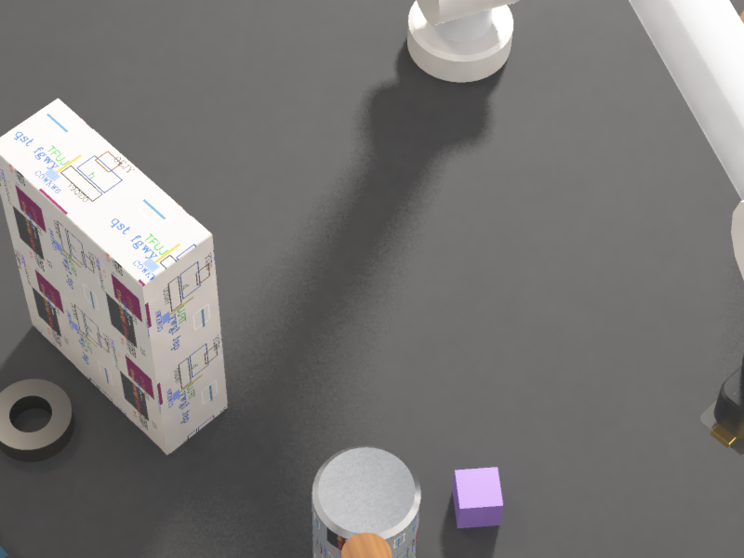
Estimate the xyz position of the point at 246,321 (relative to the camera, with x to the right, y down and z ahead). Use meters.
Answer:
(-0.099, 0.033, 1.448)

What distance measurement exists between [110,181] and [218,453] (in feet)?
0.82

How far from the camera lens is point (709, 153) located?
1552 mm

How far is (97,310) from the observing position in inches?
50.89

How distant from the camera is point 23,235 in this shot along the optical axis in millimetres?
1318

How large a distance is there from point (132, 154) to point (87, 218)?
12.82 inches

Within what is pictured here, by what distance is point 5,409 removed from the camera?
4.517 ft

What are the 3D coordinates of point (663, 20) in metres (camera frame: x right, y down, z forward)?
(0.180, -0.159, 1.130)

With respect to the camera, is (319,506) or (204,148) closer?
(319,506)

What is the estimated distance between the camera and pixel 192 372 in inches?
52.04

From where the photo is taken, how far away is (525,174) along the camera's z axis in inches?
60.47

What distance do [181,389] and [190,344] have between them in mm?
49

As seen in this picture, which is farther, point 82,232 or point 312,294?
point 312,294

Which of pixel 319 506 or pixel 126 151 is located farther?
pixel 126 151

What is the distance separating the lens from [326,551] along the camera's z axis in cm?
126.1

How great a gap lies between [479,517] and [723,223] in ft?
1.15

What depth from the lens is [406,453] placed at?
1384 millimetres
